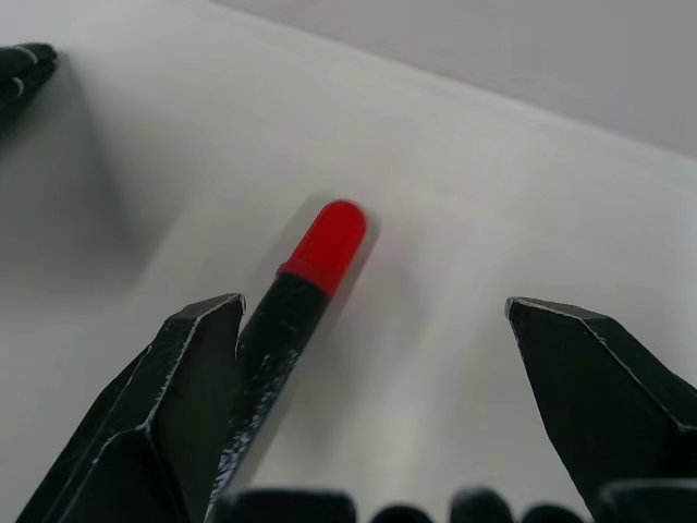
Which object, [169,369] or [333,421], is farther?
[333,421]

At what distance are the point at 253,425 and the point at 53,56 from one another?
17.5cm

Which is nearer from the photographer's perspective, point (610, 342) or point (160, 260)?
point (610, 342)

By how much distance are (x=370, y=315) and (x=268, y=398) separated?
4.3cm

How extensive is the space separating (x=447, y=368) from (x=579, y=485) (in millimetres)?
64

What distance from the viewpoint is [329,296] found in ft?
0.467

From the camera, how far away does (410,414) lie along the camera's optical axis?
0.130m

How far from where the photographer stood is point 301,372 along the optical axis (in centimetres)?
13.7

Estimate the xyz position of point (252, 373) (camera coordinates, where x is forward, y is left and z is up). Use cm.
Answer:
(12.5, 2.7, -3.3)

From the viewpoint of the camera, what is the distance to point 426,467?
12.2cm

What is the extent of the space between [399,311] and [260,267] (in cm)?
5.0

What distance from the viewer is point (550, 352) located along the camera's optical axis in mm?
83

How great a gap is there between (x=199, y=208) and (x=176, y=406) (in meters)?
0.107

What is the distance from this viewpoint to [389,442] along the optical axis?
12.7 centimetres

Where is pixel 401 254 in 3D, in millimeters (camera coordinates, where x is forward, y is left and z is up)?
(155, -21, 2)

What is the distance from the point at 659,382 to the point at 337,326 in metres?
0.095

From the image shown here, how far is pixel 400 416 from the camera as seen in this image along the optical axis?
0.427 feet

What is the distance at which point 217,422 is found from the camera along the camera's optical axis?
0.075 metres

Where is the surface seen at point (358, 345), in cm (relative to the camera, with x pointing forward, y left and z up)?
(14.0, -0.5, -2.8)

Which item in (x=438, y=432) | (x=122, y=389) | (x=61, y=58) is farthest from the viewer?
(x=61, y=58)

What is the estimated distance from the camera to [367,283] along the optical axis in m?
0.150

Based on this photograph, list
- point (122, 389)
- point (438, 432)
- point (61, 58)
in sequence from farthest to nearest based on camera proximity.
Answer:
point (61, 58) > point (438, 432) > point (122, 389)
